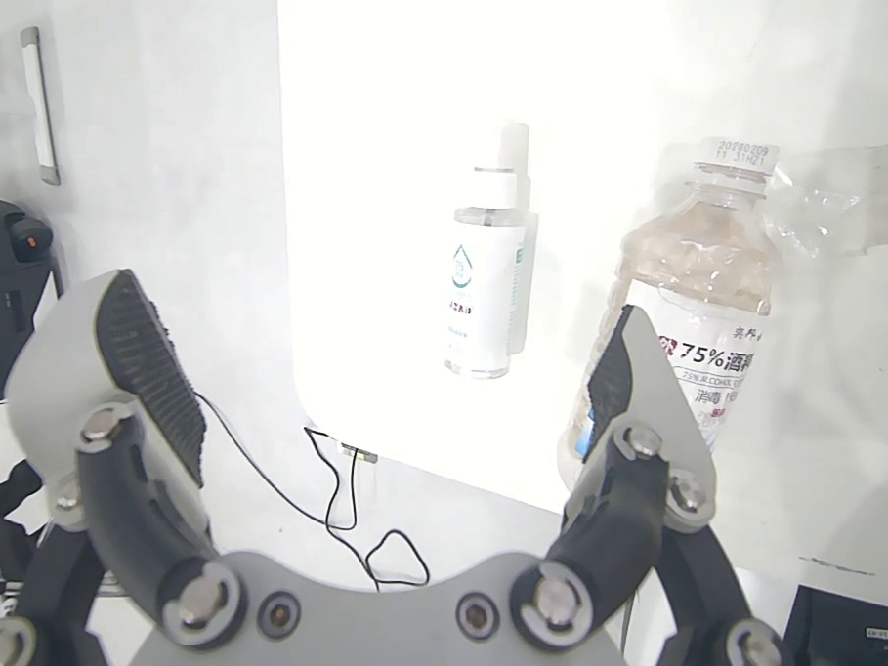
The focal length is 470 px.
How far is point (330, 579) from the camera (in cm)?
132.7
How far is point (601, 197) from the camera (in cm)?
24.8
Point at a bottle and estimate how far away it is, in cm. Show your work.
Location: (489, 229)
Edge pixels: (475, 377), (497, 129)
Span in pixels = √((497 − 475)² + (377 − 129)²) = 249 px
Actual span ≈ 13.8 cm
Depth = focal length × actual span / span in pixels = 470 × 13.8 / 249 = 26.0 cm
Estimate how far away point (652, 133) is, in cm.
23.0
